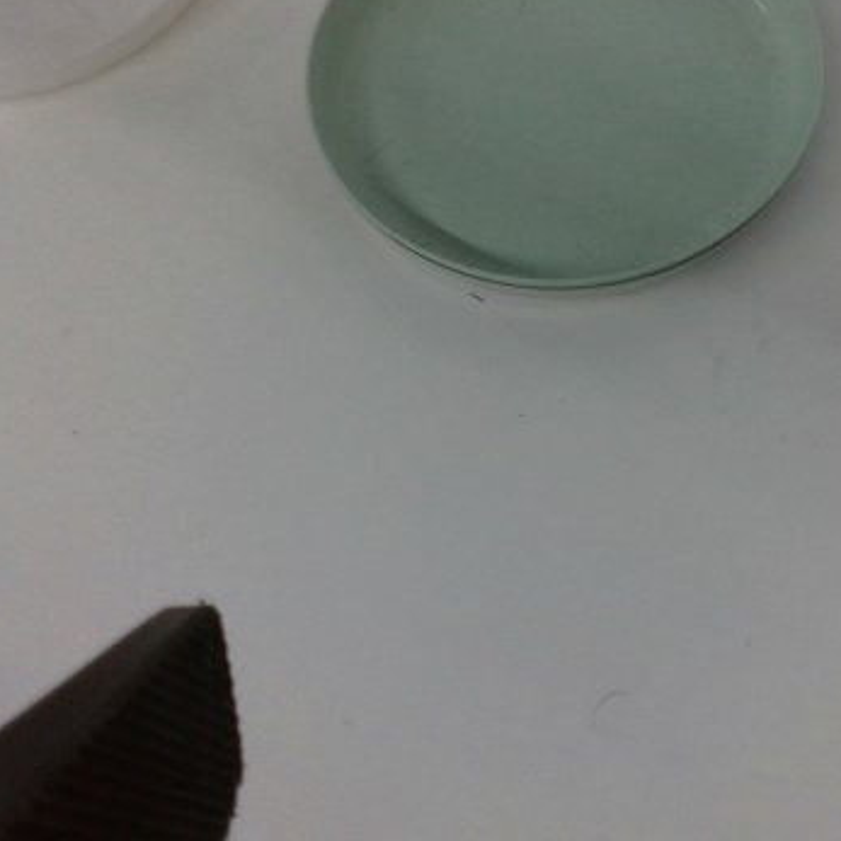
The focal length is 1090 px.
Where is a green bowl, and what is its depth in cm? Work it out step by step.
Position in the image: (570, 103)
Opposite edges: (316, 129), (813, 129)
Apparent size = 813 - 316 = 497 px
True size: about 18.0 cm
Depth = focal length * true size / apparent size = 1090 * 18.0 / 497 = 39.5 cm
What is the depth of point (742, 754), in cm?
32.2
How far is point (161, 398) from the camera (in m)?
0.371
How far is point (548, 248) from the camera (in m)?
0.390
